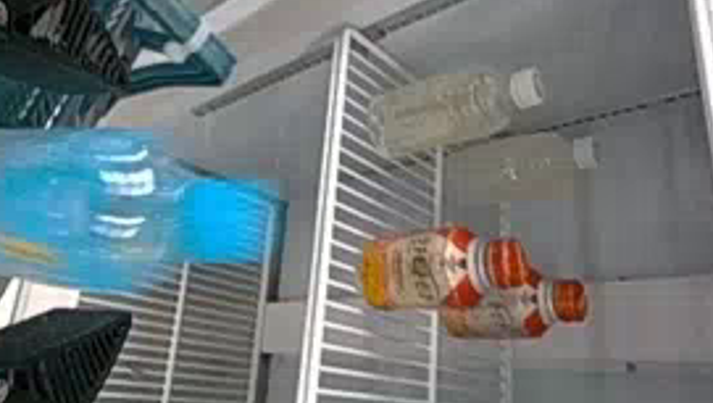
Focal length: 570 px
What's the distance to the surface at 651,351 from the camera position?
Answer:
23.4 in
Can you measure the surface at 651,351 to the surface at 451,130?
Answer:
12.6 in
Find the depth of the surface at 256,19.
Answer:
21.5 in
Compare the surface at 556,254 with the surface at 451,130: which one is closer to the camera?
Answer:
the surface at 451,130
